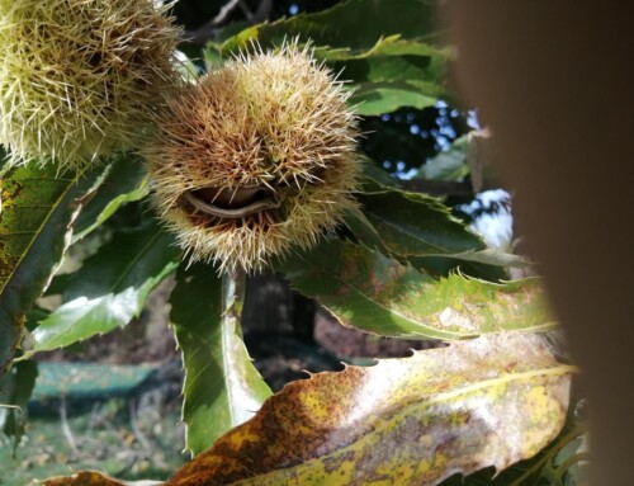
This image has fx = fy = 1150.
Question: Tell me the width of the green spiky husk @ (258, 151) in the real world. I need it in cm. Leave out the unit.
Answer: 7.2

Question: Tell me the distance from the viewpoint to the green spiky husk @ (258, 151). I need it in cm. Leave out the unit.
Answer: 35.5

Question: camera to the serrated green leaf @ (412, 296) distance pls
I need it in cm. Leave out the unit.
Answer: 37.6

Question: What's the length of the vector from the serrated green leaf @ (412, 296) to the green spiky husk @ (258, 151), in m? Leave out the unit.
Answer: 0.071

